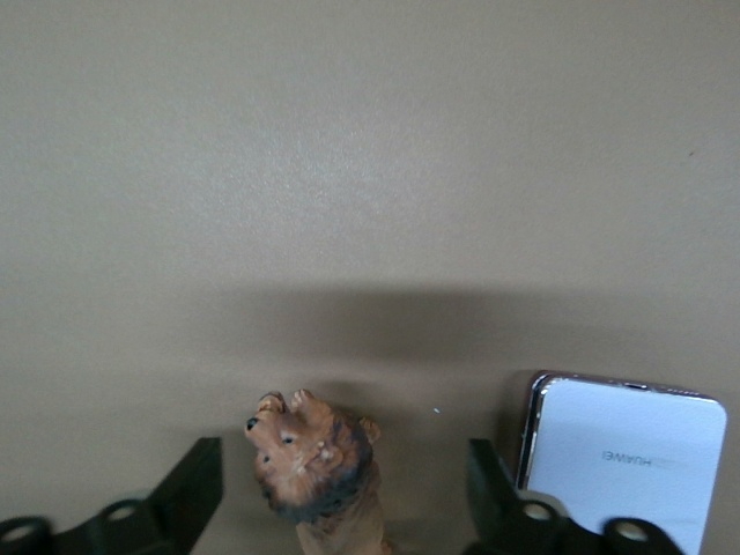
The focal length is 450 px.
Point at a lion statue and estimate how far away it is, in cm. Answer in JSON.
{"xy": [317, 474], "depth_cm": 12.6}
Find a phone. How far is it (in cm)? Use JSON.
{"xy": [618, 448], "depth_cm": 18.7}
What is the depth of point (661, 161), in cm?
18.7
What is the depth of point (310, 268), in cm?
18.8
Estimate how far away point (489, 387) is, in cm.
19.4
